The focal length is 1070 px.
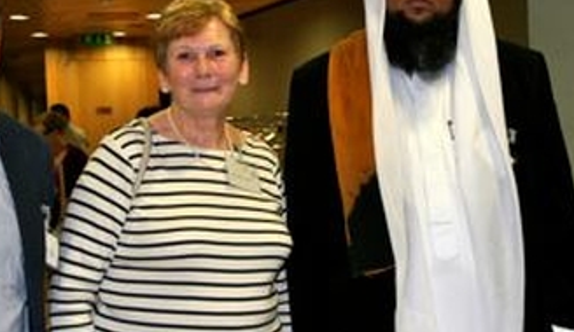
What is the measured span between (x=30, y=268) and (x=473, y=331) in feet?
3.28

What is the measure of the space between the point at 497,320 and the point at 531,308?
113 mm

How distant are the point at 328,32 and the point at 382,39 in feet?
24.0

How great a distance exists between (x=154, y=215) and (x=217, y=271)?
182 mm

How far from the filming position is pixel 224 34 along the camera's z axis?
8.03 feet

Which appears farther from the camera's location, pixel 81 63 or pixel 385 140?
pixel 81 63

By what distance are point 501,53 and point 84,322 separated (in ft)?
3.92

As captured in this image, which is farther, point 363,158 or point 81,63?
point 81,63

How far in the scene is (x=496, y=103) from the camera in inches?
98.9

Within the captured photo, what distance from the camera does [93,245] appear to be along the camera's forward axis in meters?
2.31

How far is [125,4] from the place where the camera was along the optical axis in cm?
1089

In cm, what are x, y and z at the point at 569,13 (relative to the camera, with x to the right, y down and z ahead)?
(92, -50, 346)

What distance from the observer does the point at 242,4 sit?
35.9 feet

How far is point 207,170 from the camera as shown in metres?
2.40

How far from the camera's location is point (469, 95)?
2550mm

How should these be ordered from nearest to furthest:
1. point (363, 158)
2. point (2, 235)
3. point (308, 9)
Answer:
1. point (2, 235)
2. point (363, 158)
3. point (308, 9)

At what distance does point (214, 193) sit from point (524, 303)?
30.5 inches

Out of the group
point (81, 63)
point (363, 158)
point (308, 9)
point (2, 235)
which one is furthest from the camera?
point (81, 63)

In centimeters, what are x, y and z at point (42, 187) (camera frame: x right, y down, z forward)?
(-52, 5, 230)

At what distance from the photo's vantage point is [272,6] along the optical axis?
1101cm

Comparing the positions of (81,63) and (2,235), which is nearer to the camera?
(2,235)

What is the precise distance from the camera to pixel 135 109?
50.0 ft

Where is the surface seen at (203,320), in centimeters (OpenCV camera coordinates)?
(-18, 34, 232)
